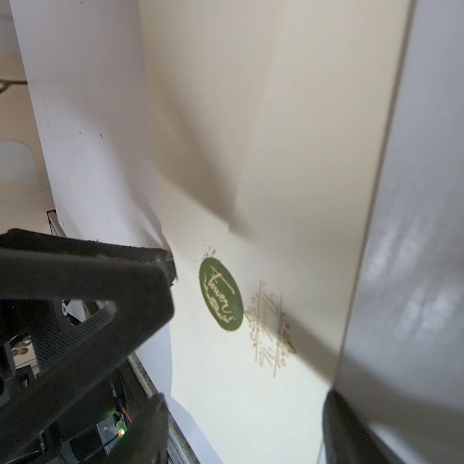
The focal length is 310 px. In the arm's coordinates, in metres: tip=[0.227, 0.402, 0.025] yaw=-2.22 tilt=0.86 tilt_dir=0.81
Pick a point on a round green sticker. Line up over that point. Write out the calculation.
Round green sticker: at (222, 297)
Where the gripper would land: (290, 374)
Error right in the image ≈ -0.038 m
Error up in the image ≈ 0.011 m
Image right, in the arm's axes = (cos(yaw), sin(yaw)) = (cos(-2.22), sin(-2.22)) = (-0.605, -0.797)
Image up, in the arm's axes = (-sin(yaw), cos(yaw)) = (0.797, -0.605)
Move = error right × image right + error up × image up = -0.038 × (-0.605, -0.797) + 0.011 × (0.797, -0.605) = (0.032, 0.024) m
Target = tip + move = (0.227, 0.402) + (0.032, 0.024) = (0.259, 0.426) m
Distance to move = √(0.032² + 0.024²) = 0.040 m
Already lined up (within 0.02 m)? 0.040 ≥ 0.02, so no
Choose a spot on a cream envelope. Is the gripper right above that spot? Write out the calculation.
Cream envelope: at (274, 50)
Where the gripper would land: (290, 374)
Error right in the image ≈ -0.006 m
Error up in the image ≈ 0.094 m
Image right, in the arm's axes = (cos(yaw), sin(yaw)) = (cos(-2.22), sin(-2.22)) = (-0.605, -0.797)
Image up, in the arm's axes = (-sin(yaw), cos(yaw)) = (0.797, -0.605)
Move = error right × image right + error up × image up = -0.006 × (-0.605, -0.797) + 0.094 × (0.797, -0.605) = (0.079, -0.052) m
Target = tip + move = (0.227, 0.402) + (0.079, -0.052) = (0.306, 0.350) m
Distance to move = √(0.079² + (-0.052)²) = 0.095 m
Lined up (within 0.02 m)? 0.095 ≥ 0.02, so no
